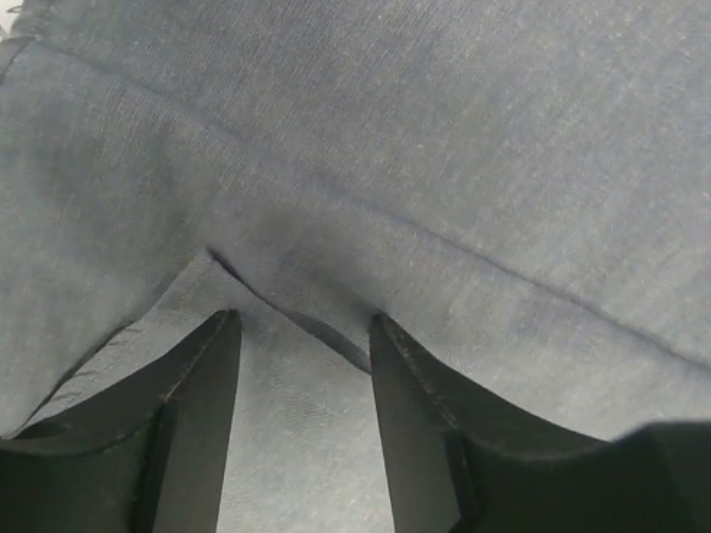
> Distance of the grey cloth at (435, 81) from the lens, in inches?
5.0 in from the camera.
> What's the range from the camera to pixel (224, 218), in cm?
I'd estimate 14.2 cm.
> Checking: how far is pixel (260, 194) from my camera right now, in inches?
I'd estimate 5.4 in.
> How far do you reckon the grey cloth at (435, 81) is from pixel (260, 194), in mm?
Roughly 48 mm.
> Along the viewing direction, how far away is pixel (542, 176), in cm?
Roughly 13.8 cm from the viewpoint.
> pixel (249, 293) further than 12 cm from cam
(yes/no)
Yes
